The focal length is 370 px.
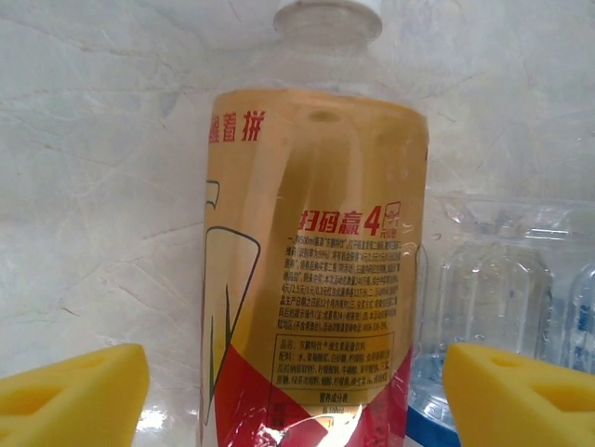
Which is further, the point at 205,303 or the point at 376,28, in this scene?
the point at 376,28

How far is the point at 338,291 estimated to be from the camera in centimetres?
8.6

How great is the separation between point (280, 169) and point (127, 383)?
0.060 m

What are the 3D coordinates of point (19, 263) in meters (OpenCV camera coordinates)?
(-0.103, 0.014, 0.136)

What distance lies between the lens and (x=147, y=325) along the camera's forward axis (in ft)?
0.475

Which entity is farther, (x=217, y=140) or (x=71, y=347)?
(x=71, y=347)

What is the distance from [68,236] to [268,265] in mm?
95

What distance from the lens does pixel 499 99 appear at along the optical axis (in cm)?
15.5

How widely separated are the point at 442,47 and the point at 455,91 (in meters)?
0.019

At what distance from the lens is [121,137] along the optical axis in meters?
0.136

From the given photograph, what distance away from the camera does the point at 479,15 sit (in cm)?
15.0

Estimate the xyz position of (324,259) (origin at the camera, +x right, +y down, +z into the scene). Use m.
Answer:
(0.008, 0.008, 0.086)

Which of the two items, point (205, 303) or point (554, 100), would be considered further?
point (554, 100)

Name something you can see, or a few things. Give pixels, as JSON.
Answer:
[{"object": "clear crushed bottle", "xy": [493, 290]}]

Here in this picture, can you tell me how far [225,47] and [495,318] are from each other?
164mm

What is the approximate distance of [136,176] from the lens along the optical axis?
5.45 inches

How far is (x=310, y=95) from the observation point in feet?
0.269

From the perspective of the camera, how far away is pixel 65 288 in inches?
5.48
